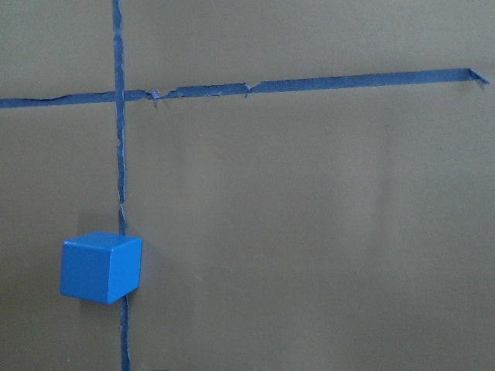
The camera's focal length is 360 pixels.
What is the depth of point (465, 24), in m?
0.281
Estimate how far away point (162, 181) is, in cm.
34.1
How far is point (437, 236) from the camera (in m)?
0.292
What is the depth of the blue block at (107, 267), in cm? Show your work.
True span ≈ 6.7 cm
Edge pixels: (62, 264), (139, 270)
Apparent span = √((139 − 62)² + (270 − 264)²) = 77 px
Distance from the camera = focal length × true span ÷ apparent span = 360 × 6.7 ÷ 77 = 31.3 cm
